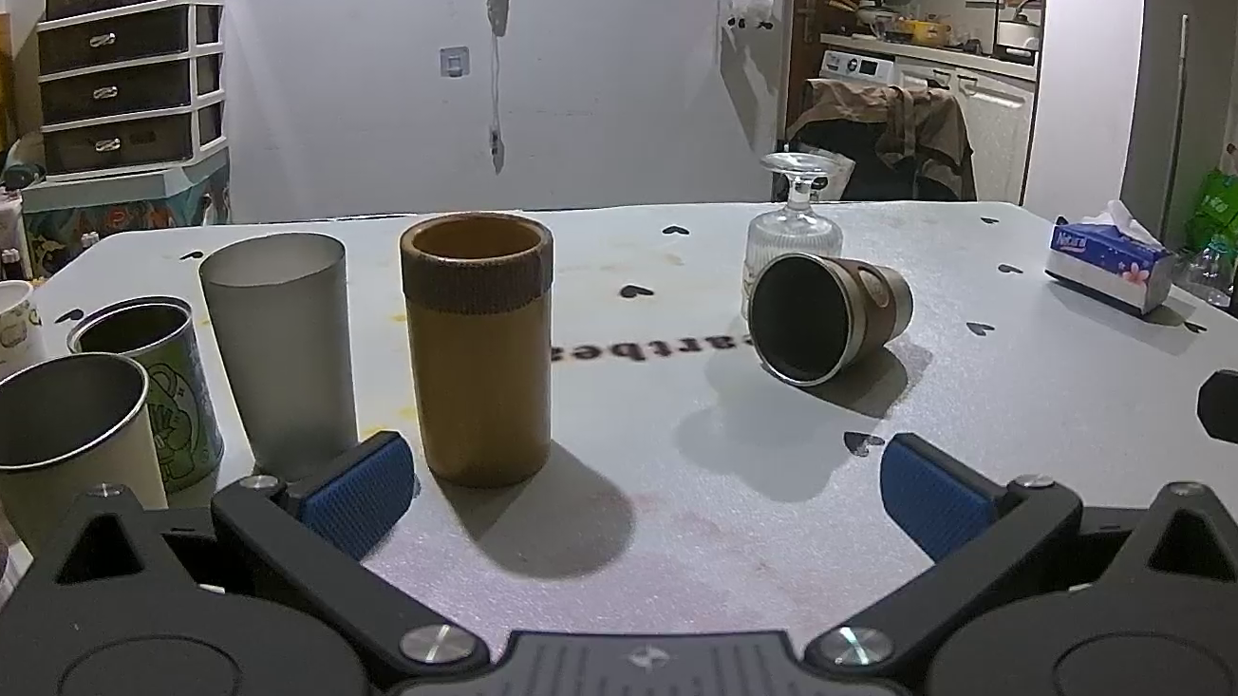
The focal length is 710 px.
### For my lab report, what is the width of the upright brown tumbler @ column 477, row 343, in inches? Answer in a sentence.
For the upright brown tumbler @ column 477, row 343, the width is 2.7 in.

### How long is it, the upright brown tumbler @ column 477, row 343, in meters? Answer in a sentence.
Measured along its longest side, the upright brown tumbler @ column 477, row 343 is about 0.139 m.

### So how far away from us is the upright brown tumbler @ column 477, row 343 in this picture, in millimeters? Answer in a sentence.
The upright brown tumbler @ column 477, row 343 lies at roughly 312 mm from the camera.

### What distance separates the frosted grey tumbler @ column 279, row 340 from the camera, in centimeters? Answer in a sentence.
The frosted grey tumbler @ column 279, row 340 sits 30.2 cm from the camera.

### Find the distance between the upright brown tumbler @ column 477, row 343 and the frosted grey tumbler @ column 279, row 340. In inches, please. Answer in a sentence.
As the crow flies, the upright brown tumbler @ column 477, row 343 to the frosted grey tumbler @ column 279, row 340 is 3.8 in.

